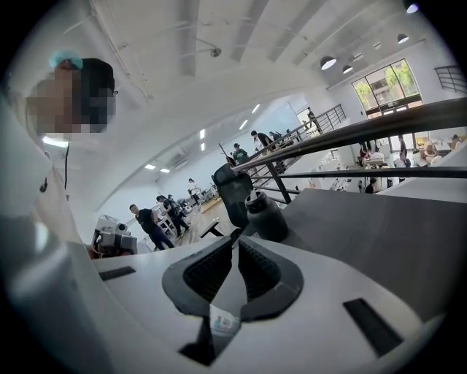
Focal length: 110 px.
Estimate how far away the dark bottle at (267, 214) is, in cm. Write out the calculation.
Actual size ~ 12.8 cm
Endpoints: (253, 226), (278, 206)
Size in the image = sqrt((278 - 253)**2 + (226 - 206)**2) = 32 px
Depth = focal length * actual size / size in the image = 110 * 12.8 / 32 = 44.0 cm
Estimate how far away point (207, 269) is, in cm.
7.0
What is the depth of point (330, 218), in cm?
34.0
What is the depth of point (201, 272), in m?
0.07
